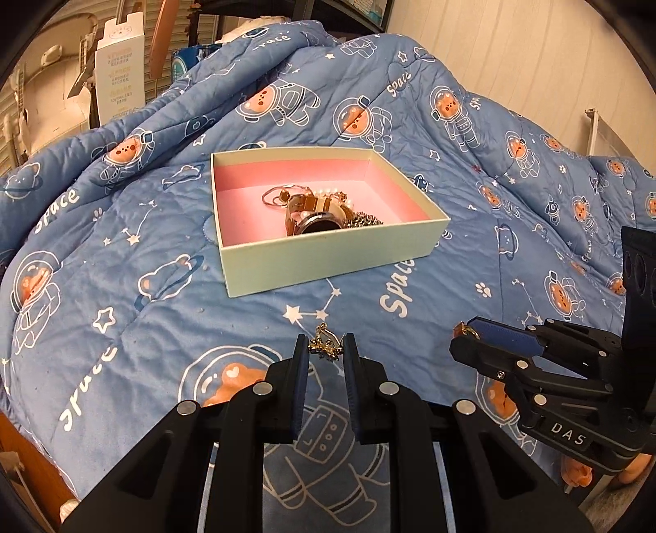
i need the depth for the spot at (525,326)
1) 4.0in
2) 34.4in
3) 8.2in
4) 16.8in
3
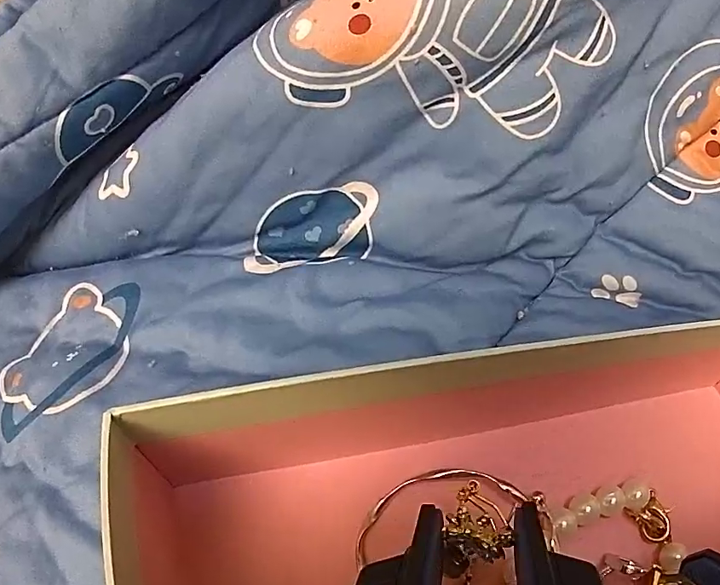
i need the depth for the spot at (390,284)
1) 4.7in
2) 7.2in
2
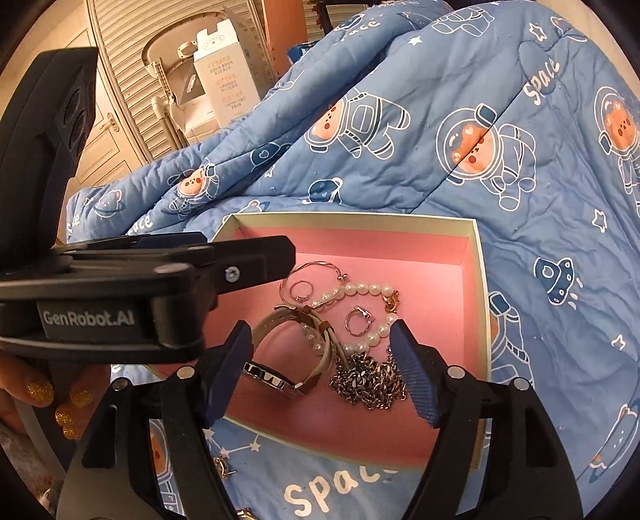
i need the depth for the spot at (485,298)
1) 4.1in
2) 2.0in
1
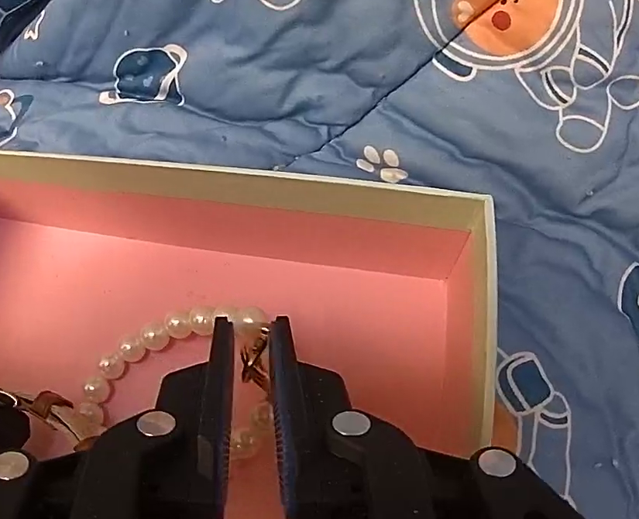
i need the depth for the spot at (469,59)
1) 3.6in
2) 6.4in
2
